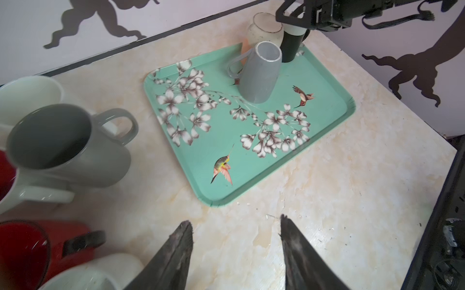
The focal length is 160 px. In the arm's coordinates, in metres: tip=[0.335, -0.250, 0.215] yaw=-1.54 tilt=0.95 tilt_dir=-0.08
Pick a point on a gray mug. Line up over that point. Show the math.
Gray mug: pixel (60, 144)
Going straight down, the gripper lands at: (216, 228)
Offset right in the image ≈ -0.221 m
Offset up in the image ≈ 0.096 m
Image right, in the arm's axes = (cos(yaw), sin(yaw)) = (cos(-1.54), sin(-1.54)) = (0.031, -1.000)
Image up, in the arm's axes = (-sin(yaw), cos(yaw)) = (1.000, 0.031)
Move = offset right × image right + offset up × image up = -0.221 × (0.031, -1.000) + 0.096 × (1.000, 0.031) = (0.089, 0.224) m
Target = tip + move = (0.335, -0.250) + (0.089, 0.224) = (0.424, -0.026) m
Distance to move = √(0.089² + 0.224²) = 0.241 m
Lined up to begin with (within 0.02 m)? 0.241 ≥ 0.02, so no
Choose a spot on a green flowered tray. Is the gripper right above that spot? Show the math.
Green flowered tray: pixel (209, 120)
Going straight down, the gripper lands at: (216, 228)
Offset right in the image ≈ -0.026 m
Offset up in the image ≈ 0.194 m
Image right, in the arm's axes = (cos(yaw), sin(yaw)) = (cos(-1.54), sin(-1.54)) = (0.031, -1.000)
Image up, in the arm's axes = (-sin(yaw), cos(yaw)) = (1.000, 0.031)
Move = offset right × image right + offset up × image up = -0.026 × (0.031, -1.000) + 0.194 × (1.000, 0.031) = (0.193, 0.032) m
Target = tip + move = (0.335, -0.250) + (0.193, 0.032) = (0.528, -0.218) m
Distance to move = √(0.193² + 0.032²) = 0.196 m
Lined up (within 0.02 m)? 0.196 ≥ 0.02, so no
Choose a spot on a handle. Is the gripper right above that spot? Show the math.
Handle: pixel (109, 115)
Going straight down, the gripper lands at: (216, 228)
Offset right in the image ≈ -0.153 m
Offset up in the image ≈ 0.125 m
Image right, in the arm's axes = (cos(yaw), sin(yaw)) = (cos(-1.54), sin(-1.54)) = (0.031, -1.000)
Image up, in the arm's axes = (-sin(yaw), cos(yaw)) = (1.000, 0.031)
Move = offset right × image right + offset up × image up = -0.153 × (0.031, -1.000) + 0.125 × (1.000, 0.031) = (0.120, 0.157) m
Target = tip + move = (0.335, -0.250) + (0.120, 0.157) = (0.455, -0.093) m
Distance to move = √(0.120² + 0.157²) = 0.198 m
Lined up (within 0.02 m)? 0.198 ≥ 0.02, so no
